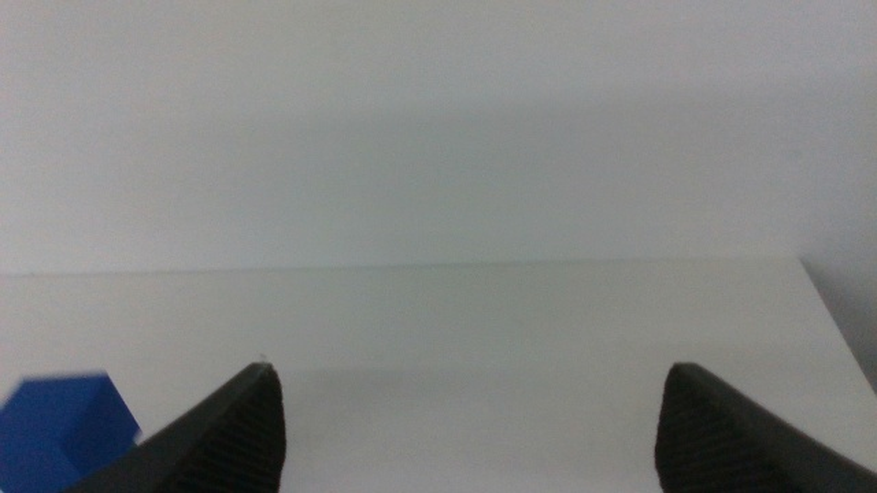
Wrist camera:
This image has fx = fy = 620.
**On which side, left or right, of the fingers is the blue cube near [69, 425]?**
Left.

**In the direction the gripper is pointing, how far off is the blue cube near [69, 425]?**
17.0 centimeters.

